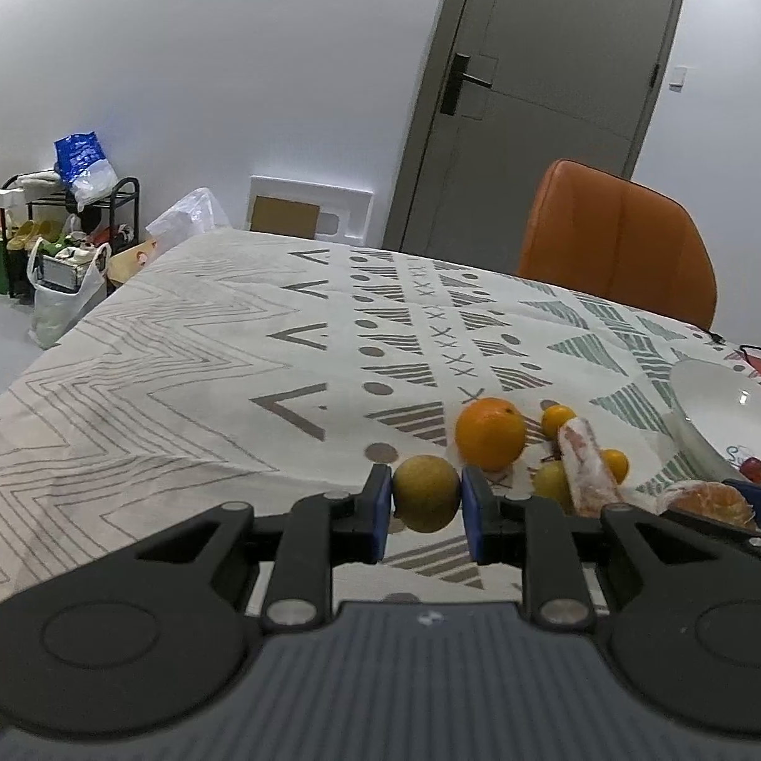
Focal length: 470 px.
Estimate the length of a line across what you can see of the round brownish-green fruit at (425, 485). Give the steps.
True span ≈ 2.5 cm
Edges: (424, 455), (428, 533)
Span in pixels = sqrt((428 - 424)^2 + (533 - 455)^2) = 78 px
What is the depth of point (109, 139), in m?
1.338
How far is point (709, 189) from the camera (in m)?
1.213
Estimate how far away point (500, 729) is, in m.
0.038
